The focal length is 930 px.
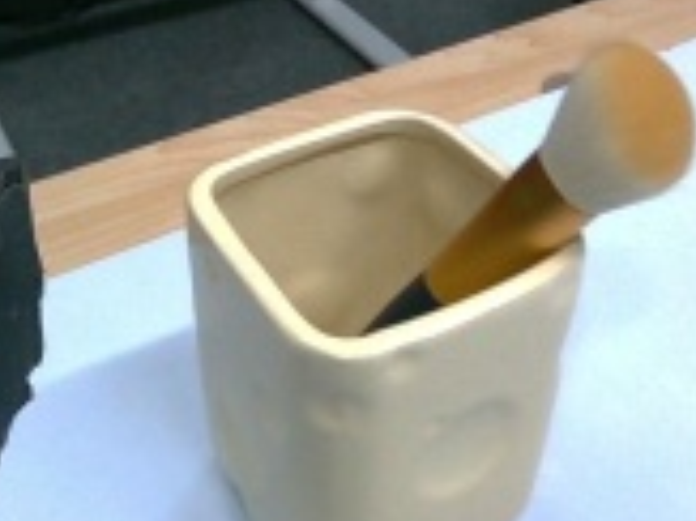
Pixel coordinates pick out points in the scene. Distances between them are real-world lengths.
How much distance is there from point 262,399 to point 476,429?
0.054 m

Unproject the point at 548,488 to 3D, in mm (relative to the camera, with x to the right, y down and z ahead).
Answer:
(64, 73, 308)

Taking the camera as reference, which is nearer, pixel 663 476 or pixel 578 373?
pixel 663 476

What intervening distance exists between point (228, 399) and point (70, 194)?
0.759ft

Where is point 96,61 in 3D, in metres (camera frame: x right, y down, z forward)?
(-0.493, -0.389, 1.772)

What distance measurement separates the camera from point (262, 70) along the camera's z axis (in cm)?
175.7

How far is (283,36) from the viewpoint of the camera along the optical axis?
185.4 cm

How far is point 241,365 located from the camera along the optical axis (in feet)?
0.780

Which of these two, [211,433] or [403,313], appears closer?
[403,313]

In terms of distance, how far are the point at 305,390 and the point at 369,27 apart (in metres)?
1.653

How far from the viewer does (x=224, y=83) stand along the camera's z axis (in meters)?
1.720

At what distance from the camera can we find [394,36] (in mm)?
1856

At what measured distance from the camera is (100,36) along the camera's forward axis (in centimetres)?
185.1

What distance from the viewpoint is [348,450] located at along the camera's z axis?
22.0 cm

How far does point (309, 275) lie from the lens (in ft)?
0.957

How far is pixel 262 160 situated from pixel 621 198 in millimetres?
97

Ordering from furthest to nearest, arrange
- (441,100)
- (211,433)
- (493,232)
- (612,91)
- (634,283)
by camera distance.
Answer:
(441,100), (634,283), (211,433), (493,232), (612,91)

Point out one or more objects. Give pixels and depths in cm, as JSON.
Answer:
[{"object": "cup", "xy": [386, 348], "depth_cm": 20.1}, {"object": "makeup brush", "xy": [561, 181], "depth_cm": 21.2}]
